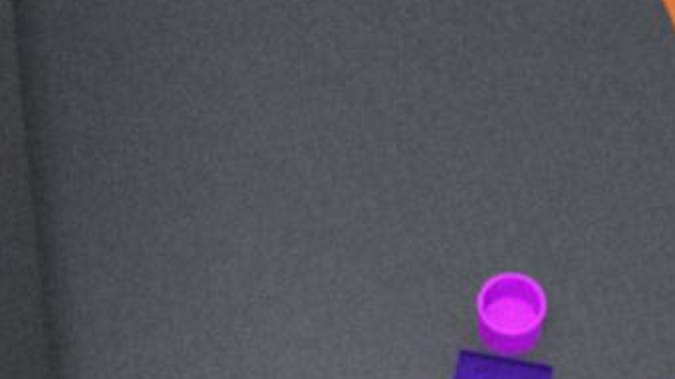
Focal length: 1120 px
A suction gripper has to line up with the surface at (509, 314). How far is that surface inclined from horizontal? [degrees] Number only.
0
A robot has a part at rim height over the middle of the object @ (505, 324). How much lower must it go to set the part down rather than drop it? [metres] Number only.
0.040
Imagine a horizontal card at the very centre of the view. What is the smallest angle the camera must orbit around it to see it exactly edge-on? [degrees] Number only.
58
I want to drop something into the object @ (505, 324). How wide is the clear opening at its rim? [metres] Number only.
0.051
